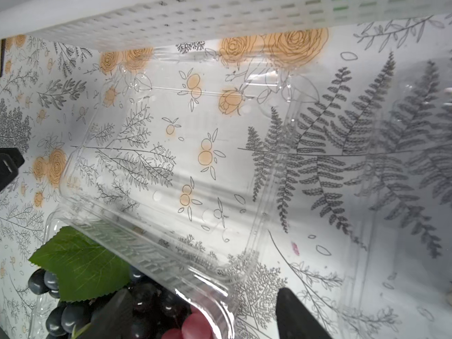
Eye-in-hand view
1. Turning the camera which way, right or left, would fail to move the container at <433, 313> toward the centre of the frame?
Left
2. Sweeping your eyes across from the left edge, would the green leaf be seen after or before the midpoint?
Before
